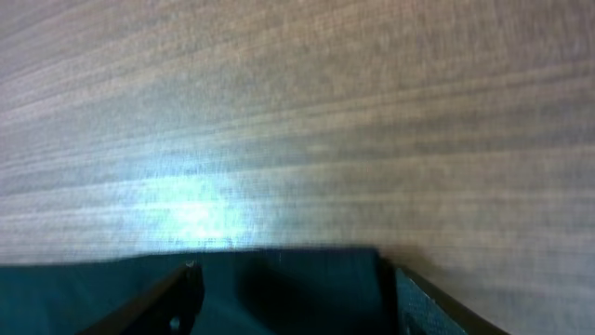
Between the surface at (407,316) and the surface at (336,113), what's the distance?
7.6 cm
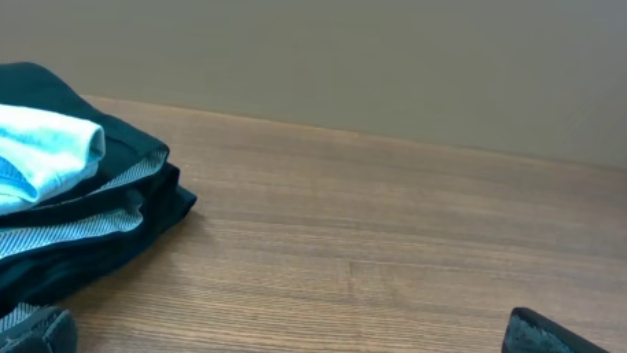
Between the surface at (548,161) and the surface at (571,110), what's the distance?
7.9 cm
